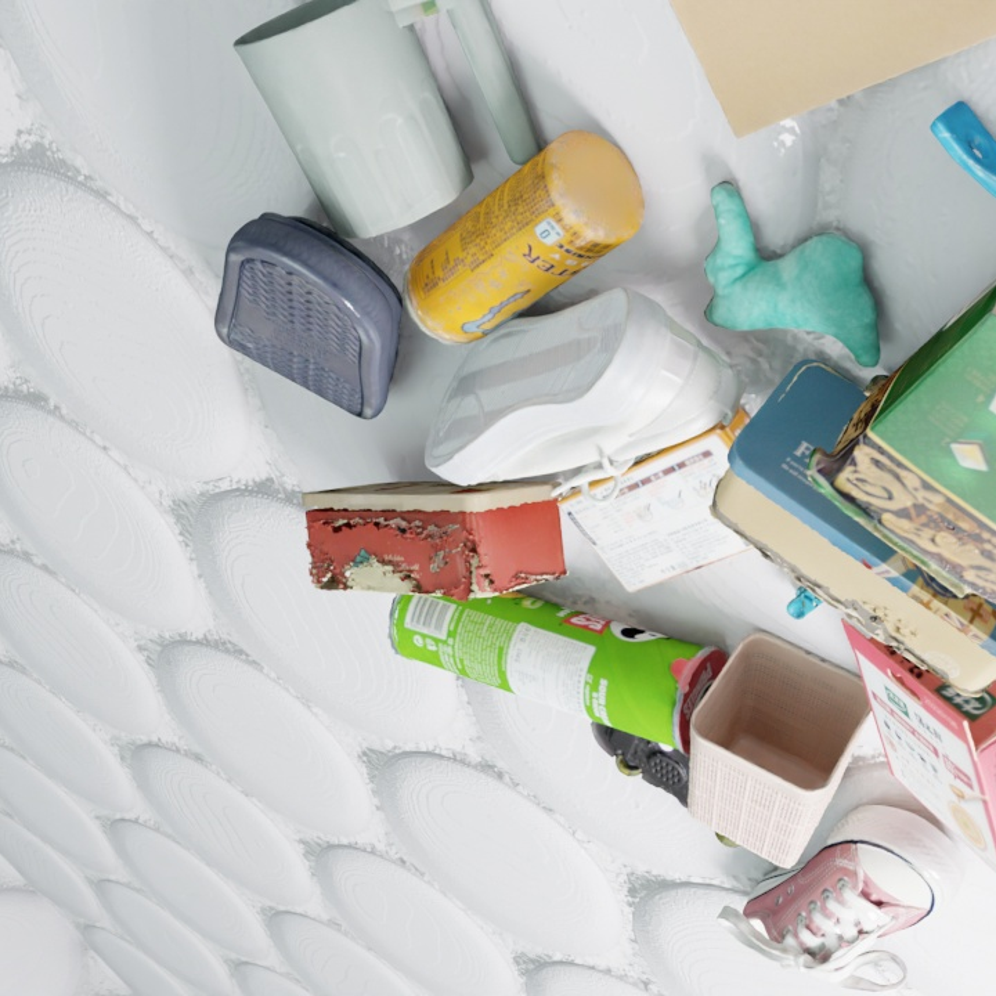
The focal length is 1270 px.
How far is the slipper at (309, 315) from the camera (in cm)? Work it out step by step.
Edges: (225, 255), (399, 351)
True span across the view ≈ 11.4 cm
Span in pixels = √((399 − 225)² + (351 − 255)²) = 199 px
Depth = focal length × true span / span in pixels = 1270 × 11.4 / 199 = 72.8 cm
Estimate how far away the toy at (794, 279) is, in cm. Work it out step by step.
Edges: (705, 260), (877, 308)
True span across the view ≈ 8.5 cm
Span in pixels = √((877 − 705)² + (308 − 260)²) = 179 px
Depth = focal length × true span / span in pixels = 1270 × 8.5 / 179 = 60.3 cm
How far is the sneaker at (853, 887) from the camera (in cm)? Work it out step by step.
Edges: (892, 806), (801, 970)
True span across the view ≈ 12.8 cm
Span in pixels = √((892 − 801)² + (970 − 806)²) = 188 px
Depth = focal length × true span / span in pixels = 1270 × 12.8 / 188 = 86.5 cm
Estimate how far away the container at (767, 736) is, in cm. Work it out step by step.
Edges: (812, 654), (720, 838)
True span across the view ≈ 12.8 cm
Span in pixels = √((812 − 720)² + (838 − 654)²) = 206 px
Depth = focal length × true span / span in pixels = 1270 × 12.8 / 206 = 78.9 cm
